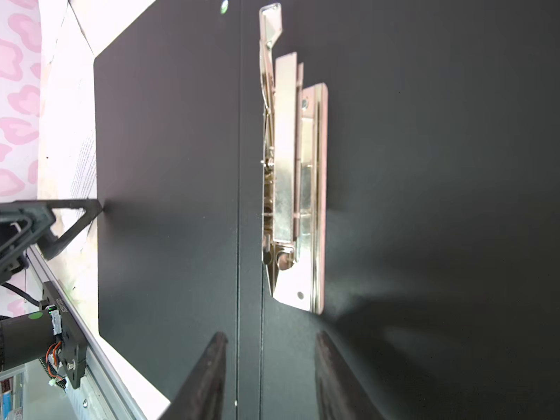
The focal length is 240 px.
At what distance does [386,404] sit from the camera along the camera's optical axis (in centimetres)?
9.6

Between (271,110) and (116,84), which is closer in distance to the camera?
(271,110)

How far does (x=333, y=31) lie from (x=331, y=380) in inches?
5.04

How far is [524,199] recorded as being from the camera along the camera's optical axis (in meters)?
0.075

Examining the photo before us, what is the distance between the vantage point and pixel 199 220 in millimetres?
159

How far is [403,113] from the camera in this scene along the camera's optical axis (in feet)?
0.298

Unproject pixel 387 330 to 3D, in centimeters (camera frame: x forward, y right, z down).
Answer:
(9.5, 4.2, 4.5)

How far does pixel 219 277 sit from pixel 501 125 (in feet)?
0.474

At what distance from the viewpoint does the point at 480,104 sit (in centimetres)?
7.9

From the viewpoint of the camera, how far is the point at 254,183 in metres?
0.131

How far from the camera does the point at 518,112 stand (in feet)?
0.247

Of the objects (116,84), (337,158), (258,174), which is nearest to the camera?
(337,158)

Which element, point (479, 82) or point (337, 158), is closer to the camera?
point (479, 82)

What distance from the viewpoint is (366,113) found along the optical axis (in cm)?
9.8

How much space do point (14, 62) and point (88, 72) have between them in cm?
37.4

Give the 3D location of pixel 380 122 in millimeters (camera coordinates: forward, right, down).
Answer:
(95, 39, -32)

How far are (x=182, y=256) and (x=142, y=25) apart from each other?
19.3cm

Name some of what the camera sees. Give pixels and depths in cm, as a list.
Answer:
- clip (298, 182): 9.7 cm
